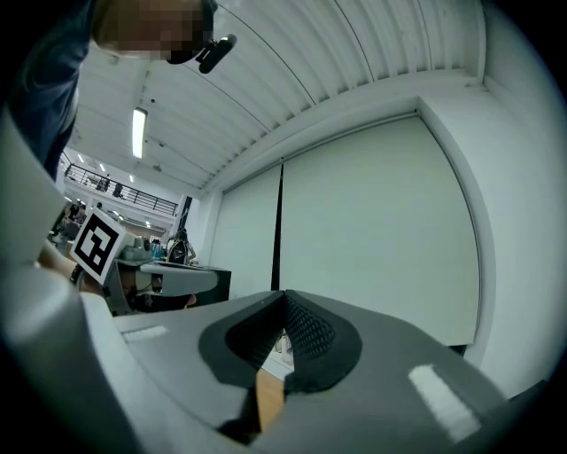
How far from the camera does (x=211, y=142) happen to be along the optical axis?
1892mm

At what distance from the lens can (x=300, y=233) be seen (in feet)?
4.422

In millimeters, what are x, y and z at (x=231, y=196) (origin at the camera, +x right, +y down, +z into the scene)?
(-1117, -597, 2625)

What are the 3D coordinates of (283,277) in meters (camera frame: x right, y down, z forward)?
(-0.020, 0.541, 1.347)

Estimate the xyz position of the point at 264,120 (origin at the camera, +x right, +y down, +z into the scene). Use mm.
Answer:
(-288, -1416, 1525)

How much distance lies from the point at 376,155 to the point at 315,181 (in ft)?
2.120

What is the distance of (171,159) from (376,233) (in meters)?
3.651

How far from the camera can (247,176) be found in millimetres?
2294

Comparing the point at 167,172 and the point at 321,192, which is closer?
the point at 321,192

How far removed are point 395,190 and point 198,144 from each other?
285.0 cm

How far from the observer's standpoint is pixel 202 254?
2.473m

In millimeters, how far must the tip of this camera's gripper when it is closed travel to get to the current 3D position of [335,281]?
1068

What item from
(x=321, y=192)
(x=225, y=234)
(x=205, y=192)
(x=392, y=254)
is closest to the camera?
(x=392, y=254)

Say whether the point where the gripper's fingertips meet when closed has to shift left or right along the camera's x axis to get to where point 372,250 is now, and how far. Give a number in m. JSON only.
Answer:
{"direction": "right", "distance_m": 0.646}

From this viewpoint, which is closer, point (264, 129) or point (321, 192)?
point (321, 192)

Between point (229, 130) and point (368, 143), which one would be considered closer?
point (368, 143)

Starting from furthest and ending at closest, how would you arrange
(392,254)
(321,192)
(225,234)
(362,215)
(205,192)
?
(205,192) → (225,234) → (321,192) → (362,215) → (392,254)

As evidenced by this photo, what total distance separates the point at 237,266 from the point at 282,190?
124.5 centimetres

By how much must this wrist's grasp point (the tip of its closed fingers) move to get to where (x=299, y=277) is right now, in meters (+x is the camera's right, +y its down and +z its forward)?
(0.133, 0.451, 1.123)

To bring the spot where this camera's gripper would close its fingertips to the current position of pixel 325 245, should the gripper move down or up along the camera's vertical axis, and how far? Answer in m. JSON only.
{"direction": "down", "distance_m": 0.122}

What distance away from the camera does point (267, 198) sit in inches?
71.68

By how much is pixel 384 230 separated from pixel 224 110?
223.1cm

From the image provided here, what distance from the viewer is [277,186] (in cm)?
174.0

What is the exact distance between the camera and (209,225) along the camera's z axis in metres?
2.665

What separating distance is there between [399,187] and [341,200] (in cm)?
49.1

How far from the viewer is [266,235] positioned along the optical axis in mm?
1633

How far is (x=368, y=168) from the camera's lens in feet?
3.379
